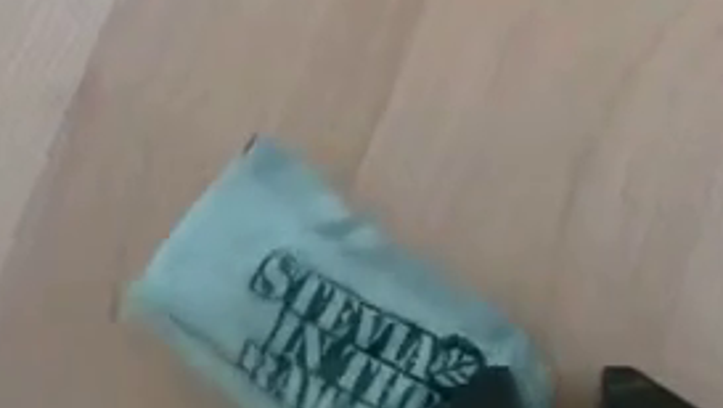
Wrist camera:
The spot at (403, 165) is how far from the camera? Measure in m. approx. 0.119 m
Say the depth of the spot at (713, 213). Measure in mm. approx. 106 mm
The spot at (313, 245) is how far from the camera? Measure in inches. approx. 4.6 in
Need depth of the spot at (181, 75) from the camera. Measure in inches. approx. 5.2 in
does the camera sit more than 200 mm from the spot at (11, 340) no
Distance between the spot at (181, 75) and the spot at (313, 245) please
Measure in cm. approx. 3.5 cm
